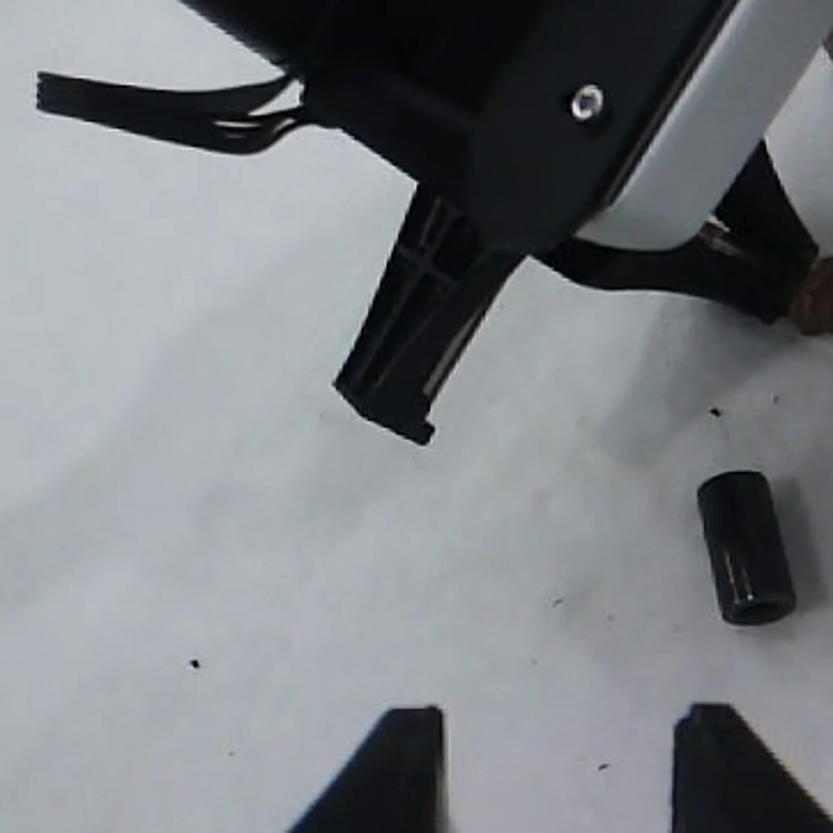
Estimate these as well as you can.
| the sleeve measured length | 1.5 inches. |
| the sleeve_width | 0.7 inches. |
